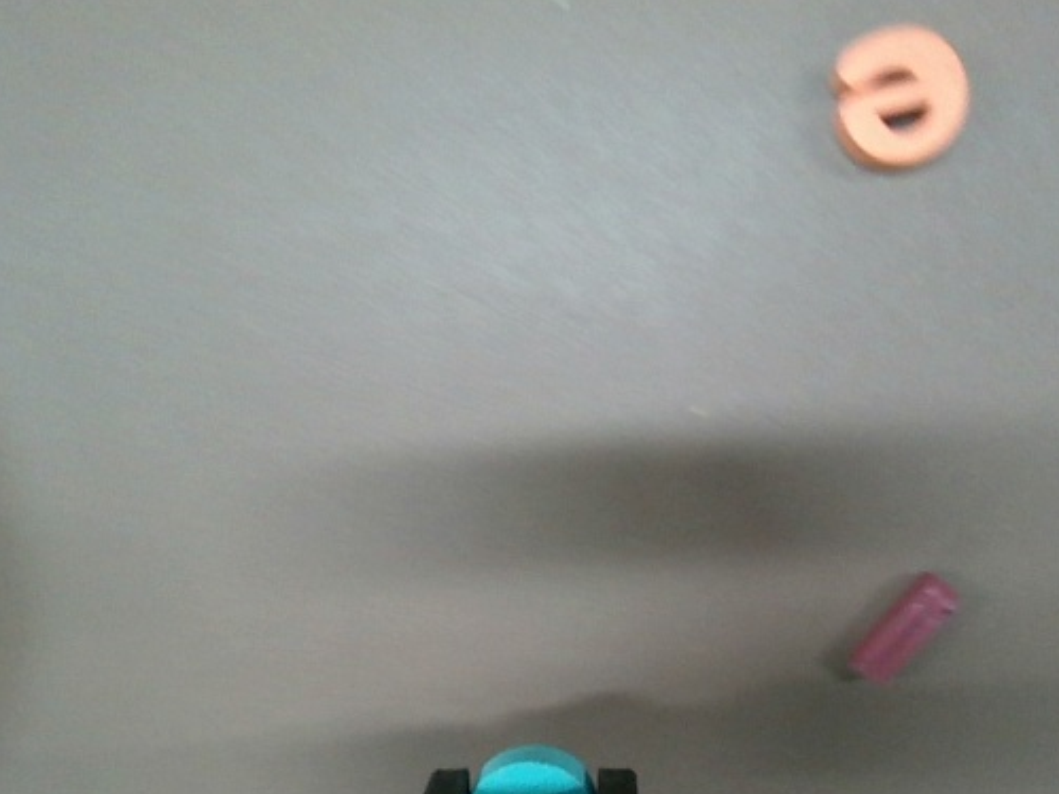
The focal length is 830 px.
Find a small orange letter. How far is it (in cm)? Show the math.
Position in the image: (903, 88)
Endpoints: (839, 100), (969, 93)
Size in the image = sqrt((969 - 839)^2 + (100 - 93)^2) = 130 px
Physical size: about 2.6 cm
Distance from the camera = focal length * physical size / size in the image = 830 * 2.6 / 130 = 16.6 cm
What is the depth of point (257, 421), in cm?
19.5
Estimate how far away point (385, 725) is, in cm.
20.6
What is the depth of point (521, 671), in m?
0.201
